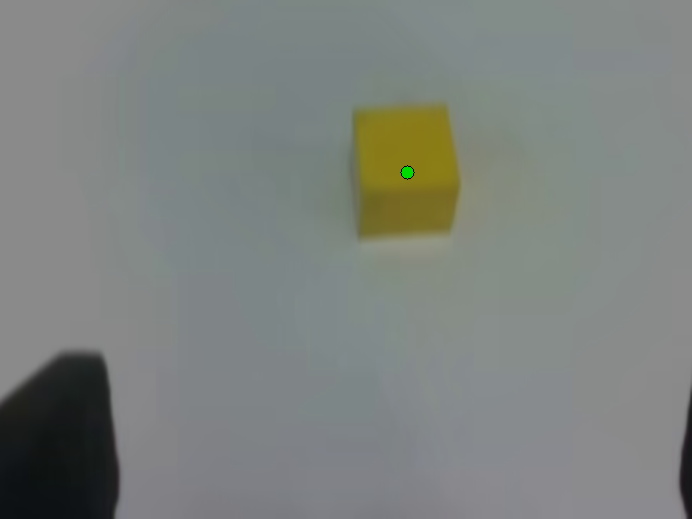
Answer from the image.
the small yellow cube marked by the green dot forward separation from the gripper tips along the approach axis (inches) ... 9.0
